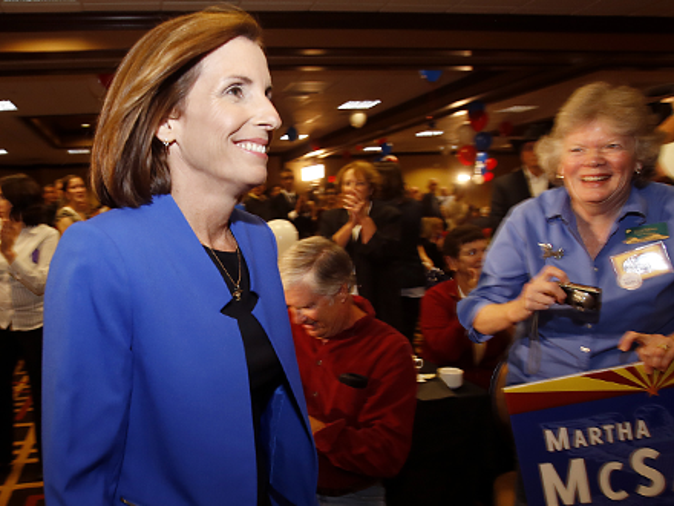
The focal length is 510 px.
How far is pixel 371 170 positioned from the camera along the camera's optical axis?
378 cm

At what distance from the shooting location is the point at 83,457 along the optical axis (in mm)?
664

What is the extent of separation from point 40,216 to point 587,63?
654 cm

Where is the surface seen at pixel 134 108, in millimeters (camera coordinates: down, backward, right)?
(-224, -782, -315)

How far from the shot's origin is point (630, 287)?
4.22 ft

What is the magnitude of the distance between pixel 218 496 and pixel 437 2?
6.05 meters

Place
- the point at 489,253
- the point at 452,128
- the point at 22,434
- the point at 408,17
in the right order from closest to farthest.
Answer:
the point at 489,253, the point at 22,434, the point at 408,17, the point at 452,128

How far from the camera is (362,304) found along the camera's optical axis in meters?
1.89

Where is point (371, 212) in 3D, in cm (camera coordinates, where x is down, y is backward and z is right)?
(-30, -384, 25)

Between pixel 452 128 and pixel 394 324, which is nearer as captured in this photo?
pixel 394 324

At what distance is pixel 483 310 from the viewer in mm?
1453

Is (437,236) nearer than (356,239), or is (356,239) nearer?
(356,239)

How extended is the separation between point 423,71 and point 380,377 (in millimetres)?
5848

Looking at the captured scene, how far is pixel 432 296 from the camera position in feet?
8.82

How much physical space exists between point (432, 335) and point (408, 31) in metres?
4.61

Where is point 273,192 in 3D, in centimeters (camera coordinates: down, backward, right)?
(-99, -833, -104)

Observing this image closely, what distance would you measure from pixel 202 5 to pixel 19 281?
3471 mm

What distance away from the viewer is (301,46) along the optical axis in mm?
5840

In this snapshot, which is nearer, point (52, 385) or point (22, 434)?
point (52, 385)

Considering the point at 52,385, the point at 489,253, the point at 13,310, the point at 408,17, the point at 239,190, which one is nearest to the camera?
the point at 52,385

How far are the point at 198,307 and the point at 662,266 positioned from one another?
112 centimetres

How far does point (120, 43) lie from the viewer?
551cm

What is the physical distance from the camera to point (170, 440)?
727mm
